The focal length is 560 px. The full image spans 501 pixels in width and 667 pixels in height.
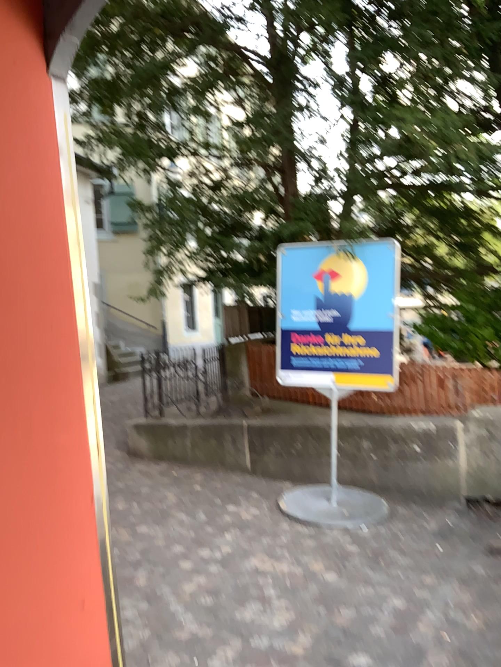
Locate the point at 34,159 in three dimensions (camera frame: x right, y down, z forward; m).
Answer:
(-0.35, -0.28, 0.89)

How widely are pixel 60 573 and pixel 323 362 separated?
4.03 m

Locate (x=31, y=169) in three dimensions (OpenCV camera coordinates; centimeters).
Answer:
(-35, -26, 89)

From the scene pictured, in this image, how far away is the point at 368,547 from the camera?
403cm

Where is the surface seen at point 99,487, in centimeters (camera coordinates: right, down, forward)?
(-26, 27, 96)

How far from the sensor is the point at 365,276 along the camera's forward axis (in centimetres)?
468

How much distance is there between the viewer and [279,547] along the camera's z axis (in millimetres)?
4039

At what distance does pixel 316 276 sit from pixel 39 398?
4.07 metres

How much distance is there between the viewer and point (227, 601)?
321cm

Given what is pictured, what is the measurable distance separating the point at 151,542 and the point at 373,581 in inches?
65.0

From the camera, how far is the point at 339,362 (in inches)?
187

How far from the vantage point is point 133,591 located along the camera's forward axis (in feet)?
11.1

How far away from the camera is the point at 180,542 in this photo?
4.14 metres

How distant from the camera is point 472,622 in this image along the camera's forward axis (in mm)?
2887

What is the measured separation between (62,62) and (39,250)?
33 cm

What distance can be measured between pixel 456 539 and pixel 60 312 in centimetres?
402

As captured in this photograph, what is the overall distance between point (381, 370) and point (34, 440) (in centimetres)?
409

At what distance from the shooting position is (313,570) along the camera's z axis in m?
3.64
